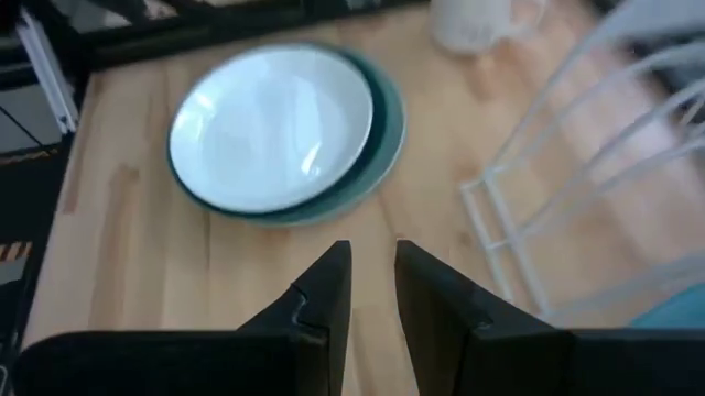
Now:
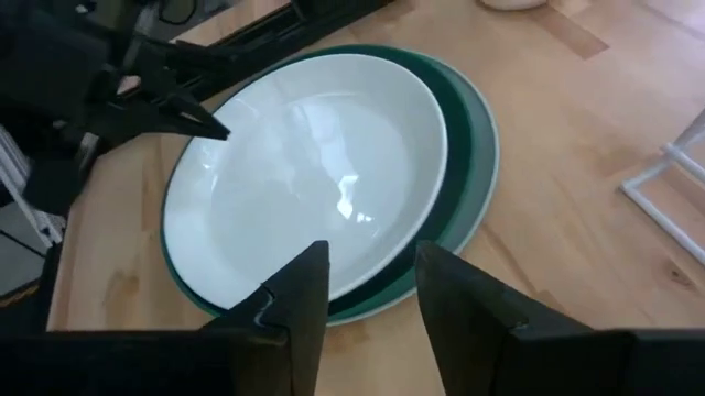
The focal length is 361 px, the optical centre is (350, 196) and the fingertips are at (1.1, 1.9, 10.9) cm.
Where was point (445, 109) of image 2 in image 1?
[376, 112]
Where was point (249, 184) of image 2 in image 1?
[236, 129]
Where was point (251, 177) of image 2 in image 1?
[238, 125]
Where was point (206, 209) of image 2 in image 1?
[202, 141]
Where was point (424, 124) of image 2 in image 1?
[361, 118]
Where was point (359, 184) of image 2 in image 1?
[316, 149]
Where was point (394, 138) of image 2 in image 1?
[340, 121]
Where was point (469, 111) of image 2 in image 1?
[389, 113]
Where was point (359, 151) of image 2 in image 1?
[317, 123]
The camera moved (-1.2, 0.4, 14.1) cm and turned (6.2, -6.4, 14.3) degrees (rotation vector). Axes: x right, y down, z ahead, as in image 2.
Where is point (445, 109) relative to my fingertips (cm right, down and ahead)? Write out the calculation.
Same point in image 1: (376, 112)
Lens distortion: small
Corrected for the turn = (376, 112) rotated by (-6.2, 6.4, -14.3) degrees = (399, 143)
Parallax in x = 399 − 445 = -46 px
Pixels from centre = 399 − 350 = 49 px
Depth = (focal length × move right − pixels from centre × move ahead) ÷ parallax = (361 × (-1.2) − 49 × 14.1) ÷ (-46) = (-433.2 − 690.9) ÷ (-46) = -1124.1 ÷ (-46) = 24.4 cm
Right of the camera = (x − centre x) × depth ÷ focal length = (445 − 350) × 24.4 ÷ 361 = 6.4 cm
Down from the camera = (y − centre y) × depth ÷ focal length = (109 − 196) × 24.4 ÷ 361 = -5.9 cm
Offset = (right, down, depth) − fingertips = (6.4, -5.9, 24.4) − (1.1, 1.9, 10.9) = (5.3, -7.8, 13.5) cm
Between the fingers? no
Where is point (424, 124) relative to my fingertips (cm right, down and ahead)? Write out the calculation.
Same point in image 1: (361, 118)
Lens distortion: small
Corrected for the turn = (361, 118) rotated by (-6.2, 6.4, -14.3) degrees = (386, 152)
Parallax in x = 386 − 424 = -38 px
Pixels from centre = 386 − 350 = 36 px
Depth = (focal length × move right − pixels from centre × move ahead) ÷ parallax = (361 × (-1.2) − 36 × 14.1) ÷ (-38) = (-433.2 − 507.6) ÷ (-38) = -940.8 ÷ (-38) = 24.8 cm
Right of the camera = (x − centre x) × depth ÷ focal length = (424 − 350) × 24.8 ÷ 361 = 5.1 cm
Down from the camera = (y − centre y) × depth ÷ focal length = (124 − 196) × 24.8 ÷ 361 = -4.9 cm
Offset = (right, down, depth) − fingertips = (5.1, -4.9, 24.8) − (1.1, 1.9, 10.9) = (4.0, -6.8, 13.9) cm
Between the fingers? no
